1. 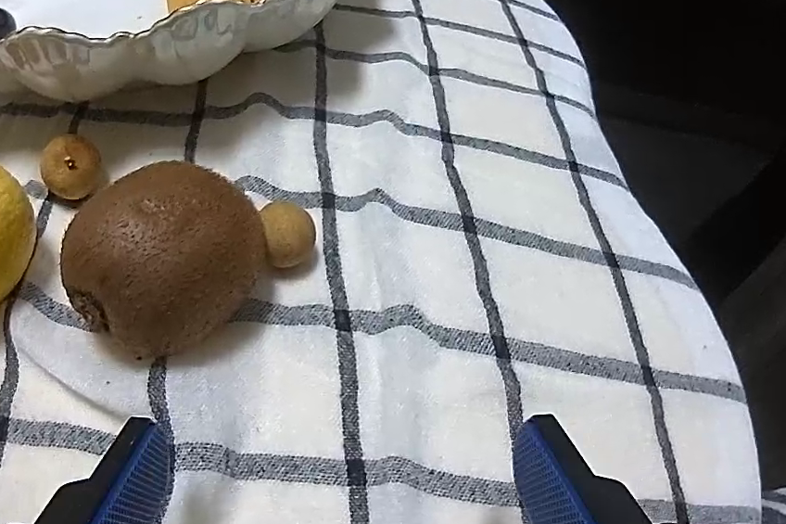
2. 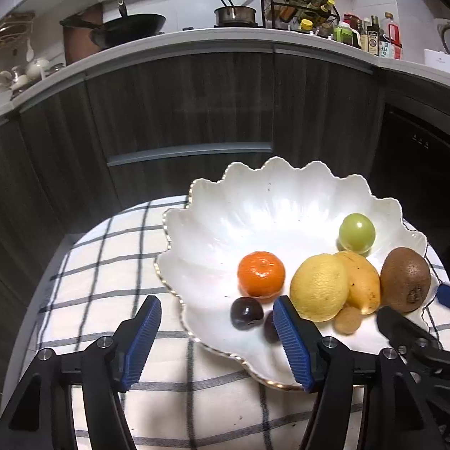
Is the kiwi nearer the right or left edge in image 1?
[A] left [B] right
[A]
